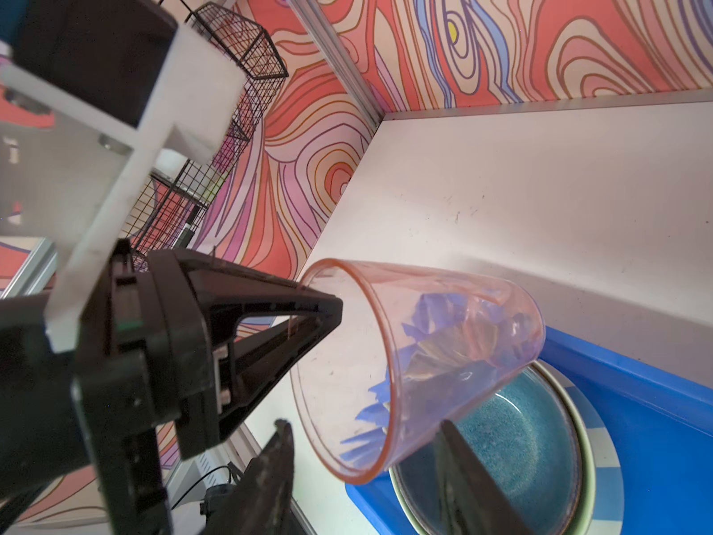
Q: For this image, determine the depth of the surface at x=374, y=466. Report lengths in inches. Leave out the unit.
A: 5.0
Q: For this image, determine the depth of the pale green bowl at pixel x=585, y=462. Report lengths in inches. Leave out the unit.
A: 7.5
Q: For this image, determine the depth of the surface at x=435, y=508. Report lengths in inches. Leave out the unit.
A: 9.4
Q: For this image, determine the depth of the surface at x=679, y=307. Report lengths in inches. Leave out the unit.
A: 11.8
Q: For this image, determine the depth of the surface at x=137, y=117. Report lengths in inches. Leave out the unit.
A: 3.2
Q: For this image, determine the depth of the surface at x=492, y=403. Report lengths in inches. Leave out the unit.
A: 11.0
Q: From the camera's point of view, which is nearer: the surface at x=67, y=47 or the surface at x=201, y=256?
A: surface at x=67, y=47
